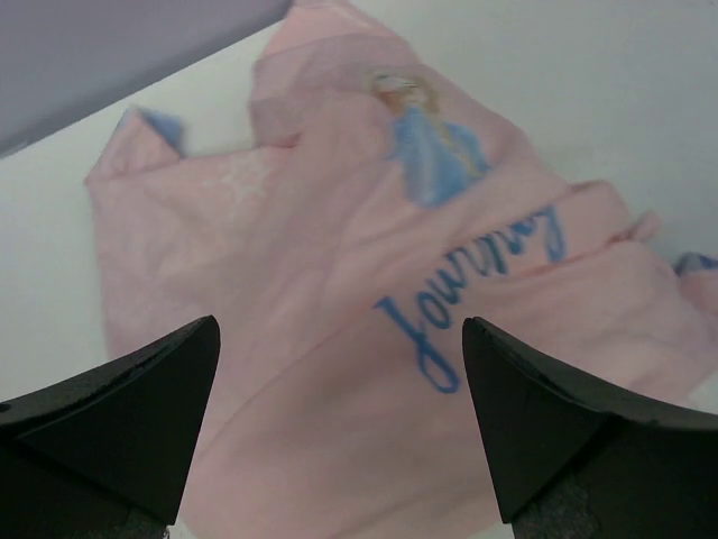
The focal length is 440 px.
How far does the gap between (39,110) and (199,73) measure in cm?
15.6

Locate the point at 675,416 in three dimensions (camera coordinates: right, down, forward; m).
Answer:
(0.050, 0.022, 0.068)

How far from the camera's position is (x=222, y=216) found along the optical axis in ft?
1.357

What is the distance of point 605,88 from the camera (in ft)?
1.339

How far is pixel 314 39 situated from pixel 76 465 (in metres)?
0.448

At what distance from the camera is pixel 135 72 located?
42.8 centimetres

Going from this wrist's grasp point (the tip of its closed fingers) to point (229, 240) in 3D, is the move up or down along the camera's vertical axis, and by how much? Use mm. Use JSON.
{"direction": "up", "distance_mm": 48}

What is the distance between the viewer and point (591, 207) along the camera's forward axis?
10.57 inches

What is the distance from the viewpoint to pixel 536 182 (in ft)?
0.877

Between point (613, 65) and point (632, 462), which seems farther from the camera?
point (613, 65)

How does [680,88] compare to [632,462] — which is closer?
[632,462]

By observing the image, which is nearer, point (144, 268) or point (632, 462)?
point (632, 462)

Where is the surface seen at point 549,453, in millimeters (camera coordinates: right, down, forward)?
(37, 34, 84)

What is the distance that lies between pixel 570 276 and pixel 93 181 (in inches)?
16.59

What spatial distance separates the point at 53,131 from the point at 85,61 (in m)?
0.102

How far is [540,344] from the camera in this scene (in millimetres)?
247

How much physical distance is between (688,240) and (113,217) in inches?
20.26

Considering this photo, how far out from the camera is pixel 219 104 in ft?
1.438

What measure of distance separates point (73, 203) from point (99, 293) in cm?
9.7

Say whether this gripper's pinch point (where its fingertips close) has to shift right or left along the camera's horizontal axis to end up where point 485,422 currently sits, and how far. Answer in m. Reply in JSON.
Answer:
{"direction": "right", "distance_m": 0.042}

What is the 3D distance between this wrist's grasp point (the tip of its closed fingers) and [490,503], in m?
0.141

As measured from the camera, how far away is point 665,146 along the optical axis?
399mm

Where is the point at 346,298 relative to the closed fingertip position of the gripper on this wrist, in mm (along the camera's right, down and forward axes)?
(-1, -3, 116)

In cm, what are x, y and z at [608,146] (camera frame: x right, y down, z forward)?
(23.3, -11.8, 40.3)

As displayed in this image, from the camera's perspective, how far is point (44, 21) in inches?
13.32
